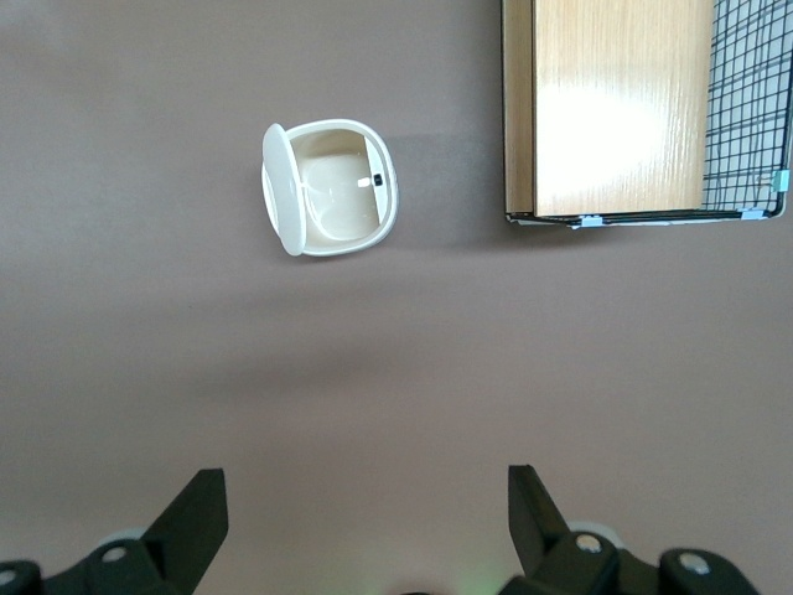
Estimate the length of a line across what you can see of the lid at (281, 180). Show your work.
True size ~ 11.4 cm
Endpoints: (274, 124), (291, 254)
Size in pixels = sqrt((291 - 274)**2 + (254 - 124)**2) = 131 px
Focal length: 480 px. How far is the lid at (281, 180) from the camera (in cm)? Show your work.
Distance = focal length * true size / size in pixels = 480 * 11.4 / 131 = 41.8 cm
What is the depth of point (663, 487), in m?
0.664
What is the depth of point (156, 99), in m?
0.593
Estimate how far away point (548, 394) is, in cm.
64.6
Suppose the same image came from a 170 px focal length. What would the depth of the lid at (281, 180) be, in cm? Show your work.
Distance = focal length * true size / size in pixels = 170 * 11.4 / 131 = 14.8 cm
